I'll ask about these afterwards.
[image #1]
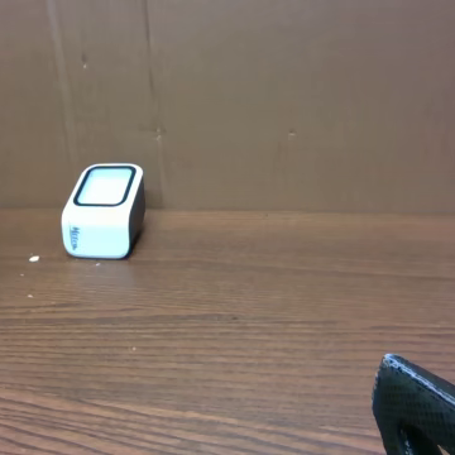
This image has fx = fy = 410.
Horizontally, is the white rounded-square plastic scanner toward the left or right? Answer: left
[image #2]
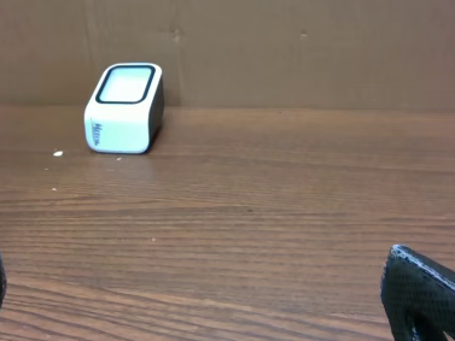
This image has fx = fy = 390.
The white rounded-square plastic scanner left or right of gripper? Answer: left
